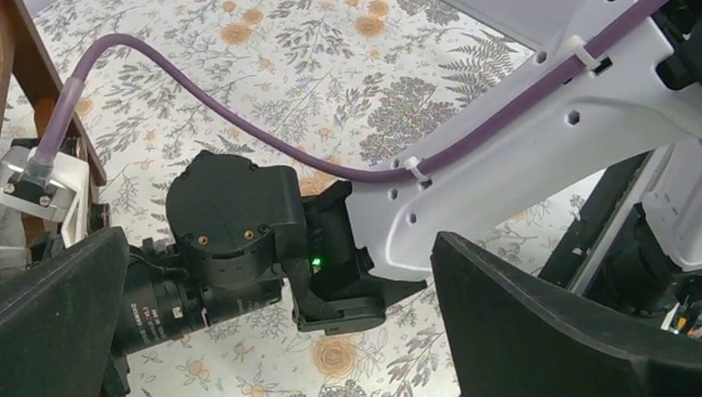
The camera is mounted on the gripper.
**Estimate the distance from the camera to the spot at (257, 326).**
51.4 cm

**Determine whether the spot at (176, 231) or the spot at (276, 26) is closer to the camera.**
the spot at (176, 231)

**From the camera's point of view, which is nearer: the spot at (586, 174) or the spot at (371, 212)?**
the spot at (586, 174)

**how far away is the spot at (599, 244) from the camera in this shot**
60.5 cm

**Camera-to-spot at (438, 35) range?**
74.0 cm

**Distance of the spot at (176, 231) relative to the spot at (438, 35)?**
55.5 cm

